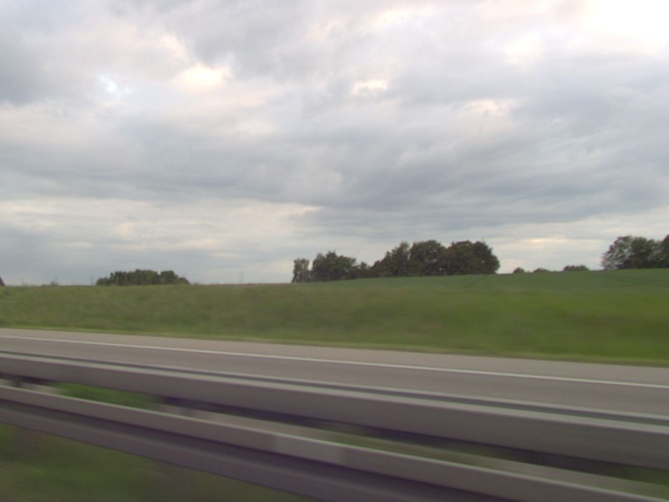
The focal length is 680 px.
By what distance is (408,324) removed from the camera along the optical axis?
84.4 feet

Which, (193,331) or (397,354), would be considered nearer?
(397,354)

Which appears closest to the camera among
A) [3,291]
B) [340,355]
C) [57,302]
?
[340,355]

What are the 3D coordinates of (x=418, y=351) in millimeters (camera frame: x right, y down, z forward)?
(2413, 2876, 20336)

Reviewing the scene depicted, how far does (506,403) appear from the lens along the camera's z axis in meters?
11.3

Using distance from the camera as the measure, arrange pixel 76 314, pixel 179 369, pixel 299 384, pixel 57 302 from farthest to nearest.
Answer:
pixel 57 302, pixel 76 314, pixel 179 369, pixel 299 384

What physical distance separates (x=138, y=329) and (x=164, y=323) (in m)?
1.50

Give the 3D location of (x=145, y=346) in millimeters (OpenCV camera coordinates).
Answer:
(-6567, 3206, 23026)

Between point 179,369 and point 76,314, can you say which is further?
point 76,314

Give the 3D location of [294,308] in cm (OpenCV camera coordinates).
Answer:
(-182, 250, 3064)

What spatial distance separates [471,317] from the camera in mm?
25644

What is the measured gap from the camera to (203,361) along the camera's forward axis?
59.0 feet

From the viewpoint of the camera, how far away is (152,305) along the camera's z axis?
36934 millimetres

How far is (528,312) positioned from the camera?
25216mm

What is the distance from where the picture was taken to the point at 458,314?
2564 cm

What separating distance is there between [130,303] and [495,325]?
22603 mm

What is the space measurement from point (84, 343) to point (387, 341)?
11056 millimetres

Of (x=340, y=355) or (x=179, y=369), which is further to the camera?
(x=340, y=355)

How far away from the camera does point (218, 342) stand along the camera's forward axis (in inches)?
956

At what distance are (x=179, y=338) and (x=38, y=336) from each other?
6.96 metres

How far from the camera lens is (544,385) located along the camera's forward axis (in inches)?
537

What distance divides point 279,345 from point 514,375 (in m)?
9.96

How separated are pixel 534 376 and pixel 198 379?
23.2 feet
